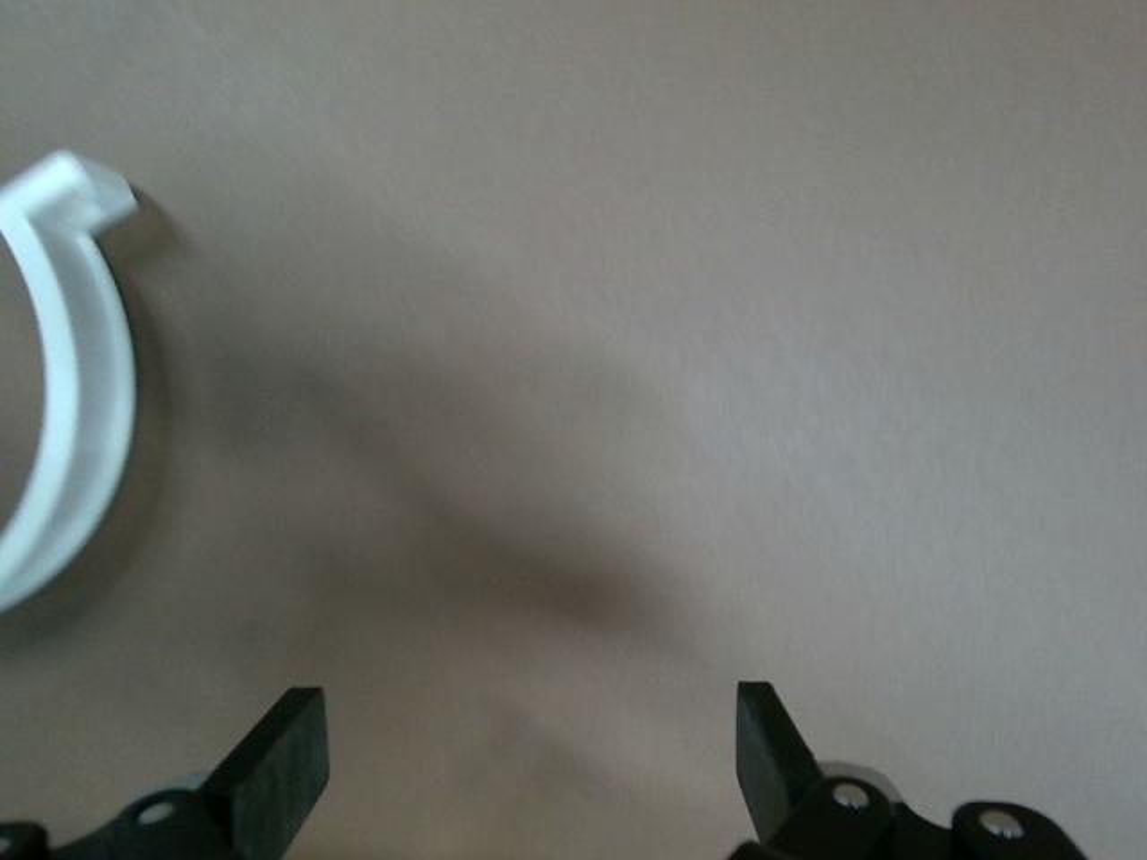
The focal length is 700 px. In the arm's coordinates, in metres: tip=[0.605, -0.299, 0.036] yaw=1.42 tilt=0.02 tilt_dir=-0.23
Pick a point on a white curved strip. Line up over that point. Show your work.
White curved strip: pixel (58, 205)
Spot straight below the gripper: (544, 630)
Error right in the picture ≈ -0.122 m
Error up in the picture ≈ 0.124 m
Picture right, in the arm's axes = (cos(yaw), sin(yaw)) = (cos(1.42), sin(1.42)) = (0.150, 0.989)
Picture up, in the arm's axes = (-sin(yaw), cos(yaw)) = (-0.989, 0.150)
Move = error right · picture right + error up · picture up = -0.122 · (0.150, 0.989) + 0.124 · (-0.989, 0.150) = (-0.141, -0.102) m
New position = tip + move = (0.605, -0.299) + (-0.141, -0.102) = (0.464, -0.401) m
Distance to move = √((-0.141)² + (-0.102)²) = 0.174 m
Lined up already (within 0.02 m)? 0.174 ≥ 0.02, so no
